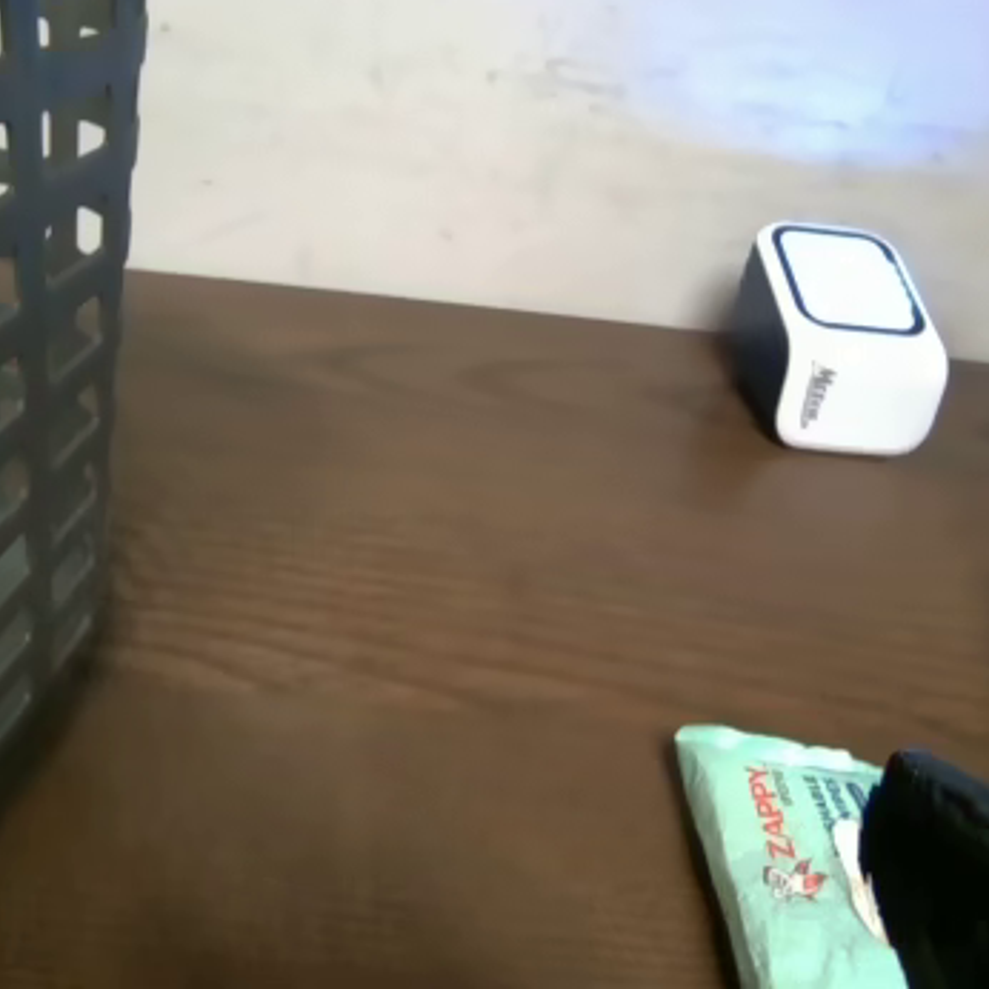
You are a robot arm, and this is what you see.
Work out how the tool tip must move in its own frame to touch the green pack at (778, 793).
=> right 10.8 centimetres / down 13.1 centimetres / forward 13.2 centimetres
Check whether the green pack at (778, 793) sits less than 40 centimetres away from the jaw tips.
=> yes
